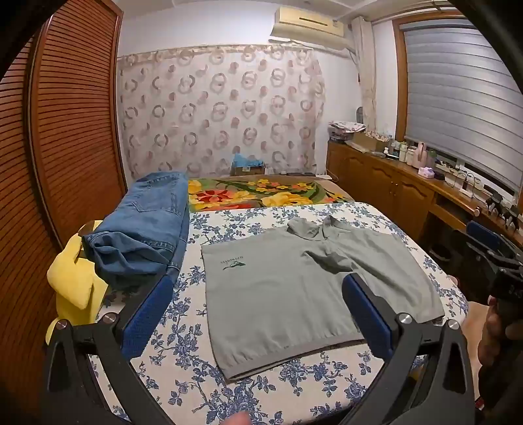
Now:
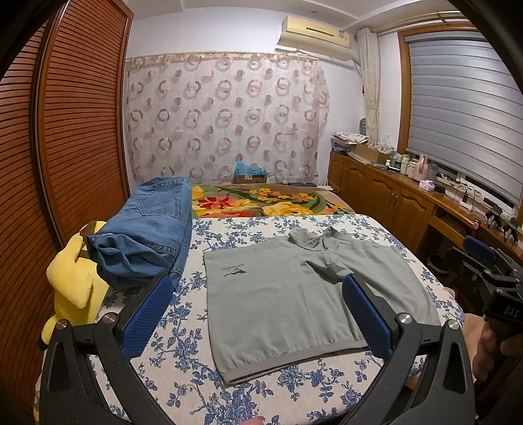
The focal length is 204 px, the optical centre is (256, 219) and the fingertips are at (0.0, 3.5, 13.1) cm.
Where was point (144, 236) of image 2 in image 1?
[140, 233]
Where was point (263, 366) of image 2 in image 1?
[264, 361]
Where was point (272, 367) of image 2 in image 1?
[274, 362]
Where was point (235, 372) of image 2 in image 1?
[236, 368]
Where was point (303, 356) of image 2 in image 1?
[305, 349]
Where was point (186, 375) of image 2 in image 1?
[186, 373]
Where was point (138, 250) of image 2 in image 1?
[135, 247]
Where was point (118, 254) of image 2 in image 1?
[114, 252]
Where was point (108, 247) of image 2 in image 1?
[104, 246]
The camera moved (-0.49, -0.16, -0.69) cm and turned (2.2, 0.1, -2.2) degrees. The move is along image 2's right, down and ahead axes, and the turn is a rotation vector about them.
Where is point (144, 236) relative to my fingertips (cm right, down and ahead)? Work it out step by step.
Same point in image 1: (140, 233)
Lens distortion: too large to triangulate
Depth ≈ 26.9 cm
Right of the camera ≈ -16.7 cm
Down from the camera ≈ 2.5 cm
From the fingertips = (right, down, depth) - fingertips = (-16.7, 2.5, 26.9) - (0.0, 3.5, 13.1) = (-16.7, -1.0, 13.8) cm
If I closed now, would that point be between the fingertips? no
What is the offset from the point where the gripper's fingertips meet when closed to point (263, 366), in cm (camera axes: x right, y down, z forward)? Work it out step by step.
Same point in image 1: (264, 361)
Lens distortion: too large to triangulate
Depth ≈ 18.7 cm
Right of the camera ≈ 0.8 cm
Down from the camera ≈ 16.8 cm
From the fingertips = (right, down, depth) - fingertips = (0.8, 16.8, 18.7) - (0.0, 3.5, 13.1) = (0.8, 13.3, 5.6) cm
If I closed now, would that point be between the fingertips? no
